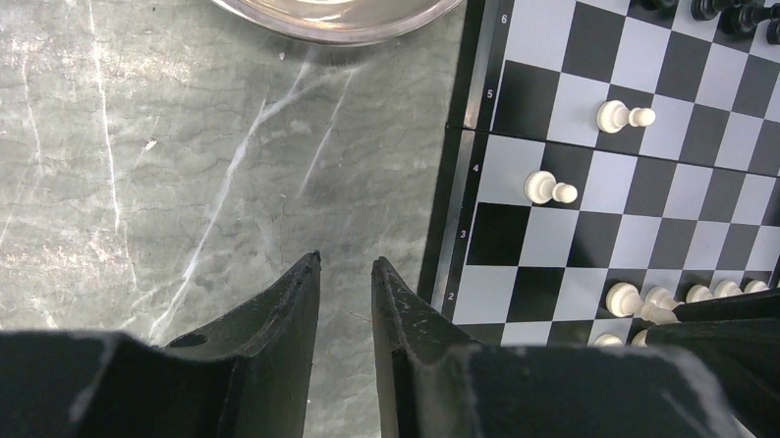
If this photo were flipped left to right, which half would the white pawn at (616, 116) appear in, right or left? left
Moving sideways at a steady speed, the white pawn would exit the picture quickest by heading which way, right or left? right
